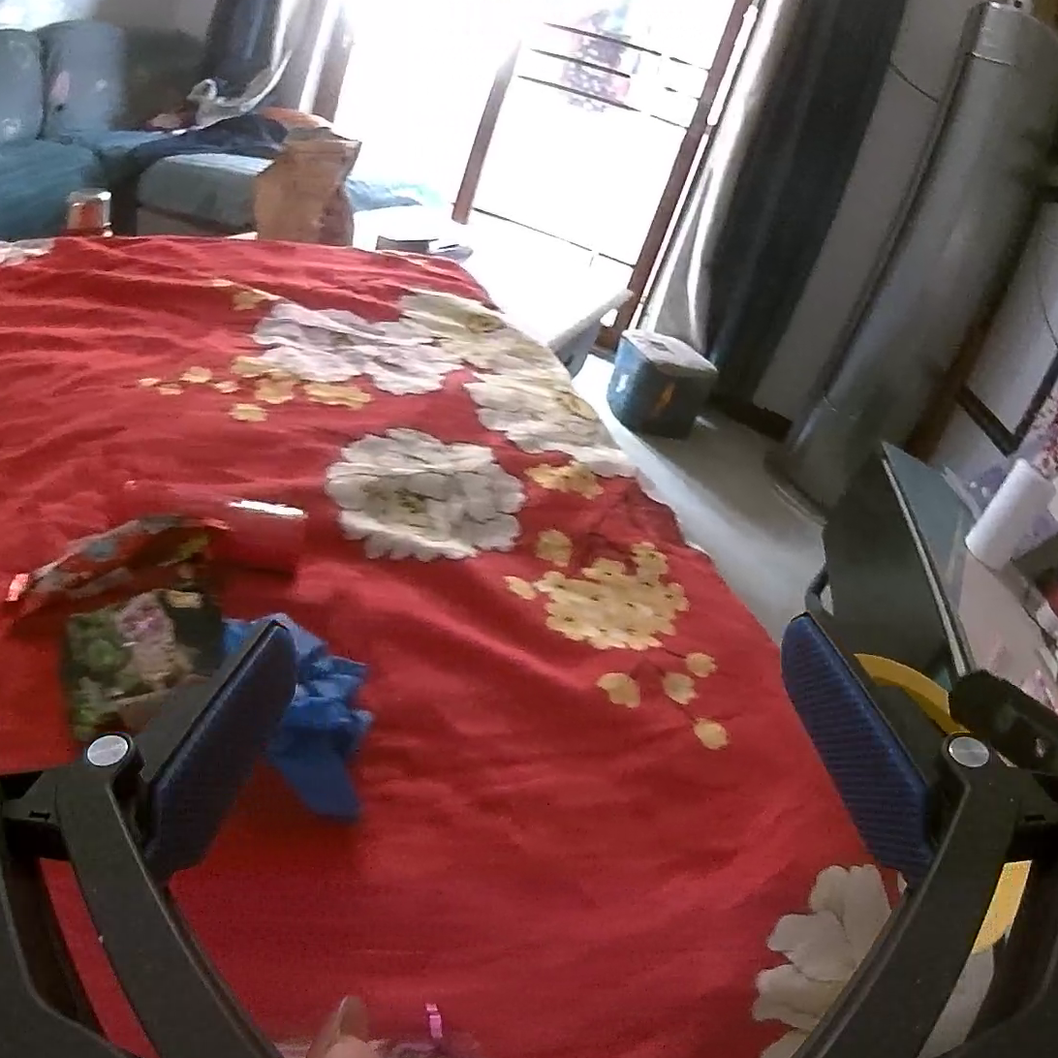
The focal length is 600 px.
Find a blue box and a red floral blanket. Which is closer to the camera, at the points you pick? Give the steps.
Blue box: at (658, 391), depth ~ 174.7 cm
Red floral blanket: at (599, 798), depth ~ 20.1 cm
Compare the depths: 20.1 < 174.7
Answer: red floral blanket
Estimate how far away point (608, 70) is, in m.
1.951
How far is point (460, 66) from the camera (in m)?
2.066
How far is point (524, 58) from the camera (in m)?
2.008
